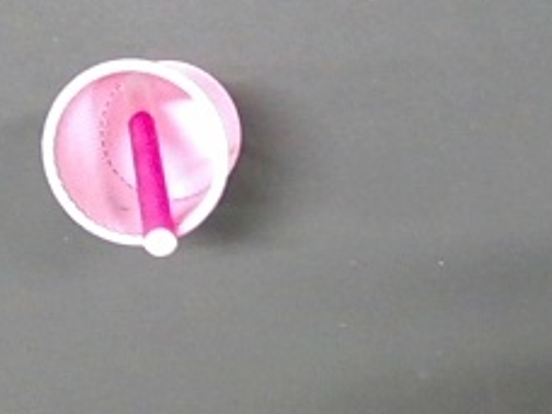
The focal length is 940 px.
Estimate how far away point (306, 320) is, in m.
0.577
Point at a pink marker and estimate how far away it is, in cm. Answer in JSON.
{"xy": [156, 214], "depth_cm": 45.2}
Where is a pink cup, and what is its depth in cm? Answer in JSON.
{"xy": [90, 141], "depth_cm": 50.8}
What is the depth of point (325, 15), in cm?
52.7
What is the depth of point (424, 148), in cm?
54.7
